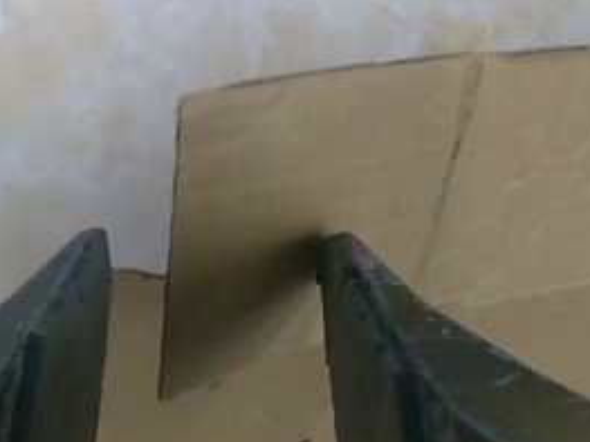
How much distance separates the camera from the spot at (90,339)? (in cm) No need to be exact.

12

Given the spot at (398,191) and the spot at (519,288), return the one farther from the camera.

spot at (519,288)

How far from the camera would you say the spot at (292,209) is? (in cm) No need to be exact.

15

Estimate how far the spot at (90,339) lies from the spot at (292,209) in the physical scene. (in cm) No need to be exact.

5

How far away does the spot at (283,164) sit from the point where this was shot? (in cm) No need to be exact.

15

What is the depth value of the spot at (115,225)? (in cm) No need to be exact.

34

